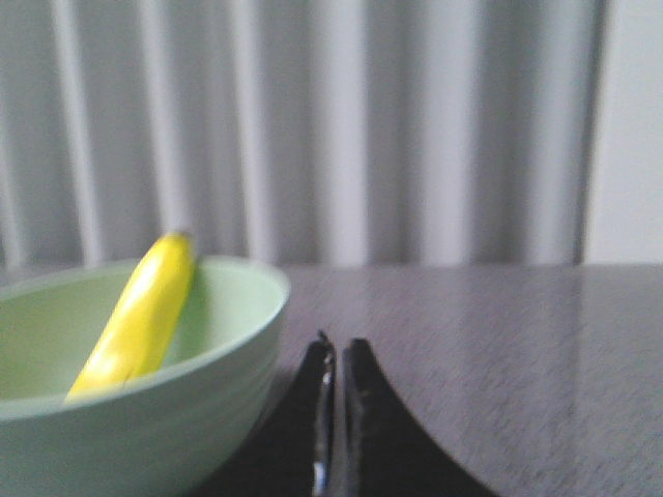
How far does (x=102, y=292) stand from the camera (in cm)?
36.6

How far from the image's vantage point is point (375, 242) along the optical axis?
69.0 cm

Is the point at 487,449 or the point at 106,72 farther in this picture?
the point at 106,72

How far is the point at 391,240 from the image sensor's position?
70.1 centimetres

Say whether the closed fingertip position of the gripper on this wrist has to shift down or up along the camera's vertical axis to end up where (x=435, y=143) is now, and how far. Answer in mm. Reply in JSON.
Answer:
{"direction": "up", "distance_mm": 154}

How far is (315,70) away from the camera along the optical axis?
673mm

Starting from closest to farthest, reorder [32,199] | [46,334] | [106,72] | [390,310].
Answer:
[46,334]
[390,310]
[106,72]
[32,199]

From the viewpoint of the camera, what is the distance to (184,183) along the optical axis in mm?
739

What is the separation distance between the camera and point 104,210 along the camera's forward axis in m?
0.78

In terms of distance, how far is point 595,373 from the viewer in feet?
1.21

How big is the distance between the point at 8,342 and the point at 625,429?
14.96 inches

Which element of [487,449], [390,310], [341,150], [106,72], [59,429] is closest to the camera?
[59,429]

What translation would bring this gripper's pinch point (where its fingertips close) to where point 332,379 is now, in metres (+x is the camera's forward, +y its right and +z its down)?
(-0.022, -0.001, -0.005)

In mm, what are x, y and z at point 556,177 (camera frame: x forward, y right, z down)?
(625, 271, -74)

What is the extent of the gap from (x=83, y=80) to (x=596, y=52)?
667mm

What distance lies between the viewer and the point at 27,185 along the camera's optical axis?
2.605ft

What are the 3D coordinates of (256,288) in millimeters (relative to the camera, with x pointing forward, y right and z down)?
(342, -53, 34)

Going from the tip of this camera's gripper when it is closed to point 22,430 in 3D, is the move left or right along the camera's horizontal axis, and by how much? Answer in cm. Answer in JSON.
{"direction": "left", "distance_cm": 11.9}

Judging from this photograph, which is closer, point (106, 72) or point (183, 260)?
point (183, 260)

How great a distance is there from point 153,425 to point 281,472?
0.524 ft

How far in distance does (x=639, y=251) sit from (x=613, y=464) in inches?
16.53

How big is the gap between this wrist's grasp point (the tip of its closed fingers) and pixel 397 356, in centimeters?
31.1

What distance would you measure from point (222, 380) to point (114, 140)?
2.085ft

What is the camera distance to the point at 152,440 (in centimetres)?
20.8

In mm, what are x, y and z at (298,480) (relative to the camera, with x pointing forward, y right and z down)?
(65, -5, 31)

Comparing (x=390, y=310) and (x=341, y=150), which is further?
(x=341, y=150)

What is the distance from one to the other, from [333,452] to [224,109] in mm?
675
